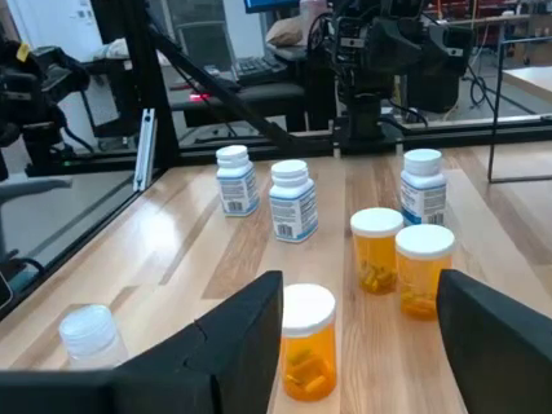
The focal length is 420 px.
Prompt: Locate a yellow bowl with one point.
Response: I can't see the yellow bowl here.

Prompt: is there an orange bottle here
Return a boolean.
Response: true

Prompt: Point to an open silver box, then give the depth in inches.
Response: I don't see the open silver box anywhere in the frame.

